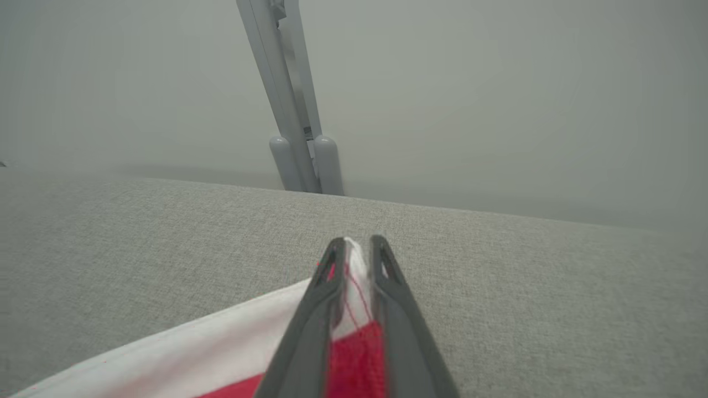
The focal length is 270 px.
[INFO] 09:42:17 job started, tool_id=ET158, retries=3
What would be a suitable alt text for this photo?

A two-fingered gripper at the edge of a red and white cloth on a grey surface.

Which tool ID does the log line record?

The log line records the tool ID ET158.

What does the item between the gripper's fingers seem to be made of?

Fabric

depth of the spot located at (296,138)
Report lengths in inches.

Somewhere near 17.2 in.

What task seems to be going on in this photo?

The gripper seems to be grasping or handling a piece of cloth.

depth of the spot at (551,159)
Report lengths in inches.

13.7 in or so.

